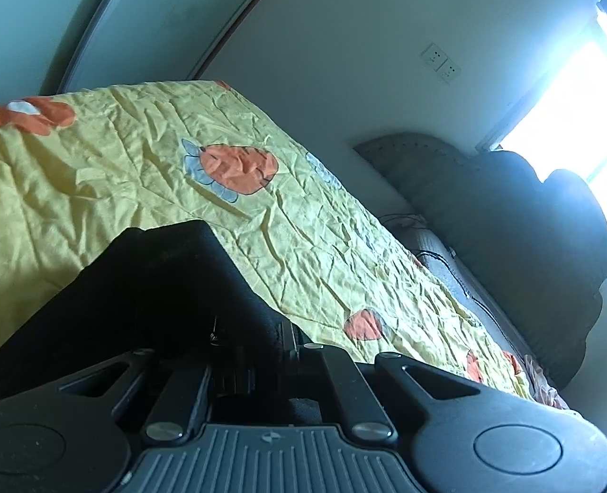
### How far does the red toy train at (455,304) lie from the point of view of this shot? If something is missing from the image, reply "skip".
skip

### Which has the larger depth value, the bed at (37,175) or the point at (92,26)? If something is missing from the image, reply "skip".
The point at (92,26)

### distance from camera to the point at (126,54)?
About 82cm

